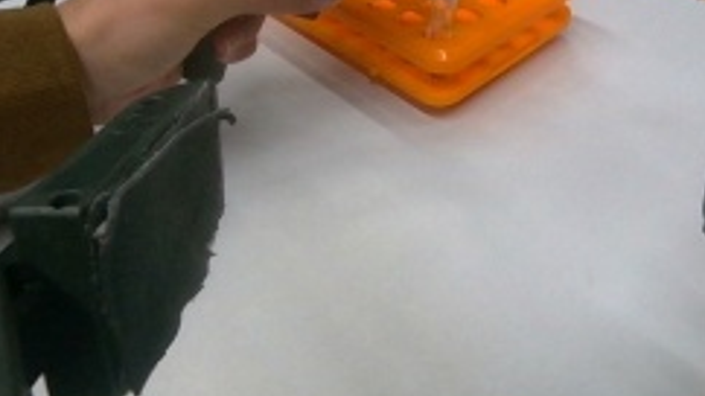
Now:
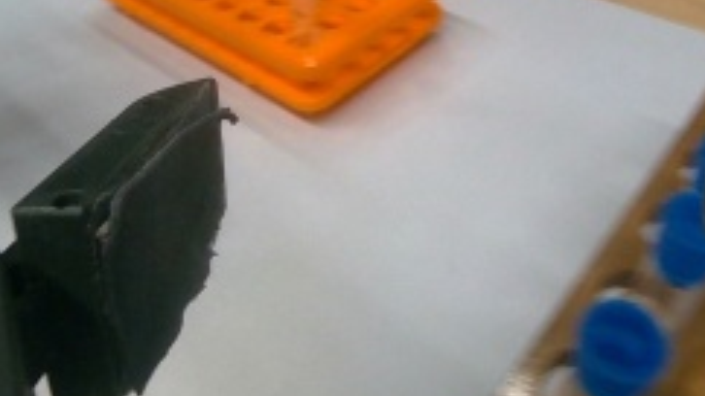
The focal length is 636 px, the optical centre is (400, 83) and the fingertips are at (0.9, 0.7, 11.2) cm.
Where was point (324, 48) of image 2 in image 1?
[458, 42]
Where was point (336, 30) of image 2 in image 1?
[470, 25]
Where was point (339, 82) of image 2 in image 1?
[469, 79]
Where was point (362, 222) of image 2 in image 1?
[495, 224]
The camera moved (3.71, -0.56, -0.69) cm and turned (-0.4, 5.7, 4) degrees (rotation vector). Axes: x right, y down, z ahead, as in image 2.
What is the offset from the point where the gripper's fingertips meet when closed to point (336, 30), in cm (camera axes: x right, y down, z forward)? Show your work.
In image 1: (470, 25)
Lens distortion: small
With the camera's turn undone = (470, 25) rotated by (0.4, -5.7, -4) degrees = (402, 18)
Disparity in x = 402 - 336 = 66 px
Pixels from centre = 402 - 400 = 2 px
Depth = (focal length * move right - pixels from centre * move ahead) / disparity = (636 * 3.71 - 2 * (-0.69)) / 66 = (2359.56 - (-1.38)) / 66 = 2360.94 / 66 = 35.8 cm
Right of the camera = (x - centre x) * depth / focal length = (336 - 400) * 35.8 / 636 = -3.6 cm
Down from the camera = (y - centre y) * depth / focal length = (30 - 83) * 35.8 / 636 = -3.0 cm
Offset = (right, down, depth) - fingertips = (-3.6, -3.0, 35.8) - (0.9, 0.7, 11.2) = (-4.5, -3.7, 24.6) cm
If I closed now, would that point be between the fingertips? no
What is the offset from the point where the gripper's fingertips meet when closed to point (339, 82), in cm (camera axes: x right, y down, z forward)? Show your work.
In image 1: (469, 79)
Lens distortion: small
With the camera's turn undone = (469, 79) rotated by (0.4, -5.7, -4) degrees = (405, 72)
Disparity in x = 405 - 339 = 66 px
Pixels from centre = 405 - 400 = 5 px
Depth = (focal length * move right - pixels from centre * move ahead) / disparity = (636 * 3.71 - 5 * (-0.69)) / 66 = (2359.56 - (-3.45)) / 66 = 2363.01 / 66 = 35.8 cm
Right of the camera = (x - centre x) * depth / focal length = (339 - 400) * 35.8 / 636 = -3.4 cm
Down from the camera = (y - centre y) * depth / focal length = (82 - 83) * 35.8 / 636 = -0.1 cm
Offset = (right, down, depth) - fingertips = (-3.4, -0.1, 35.8) - (0.9, 0.7, 11.2) = (-4.3, -0.8, 24.6) cm
If I closed now, would that point be between the fingertips? no
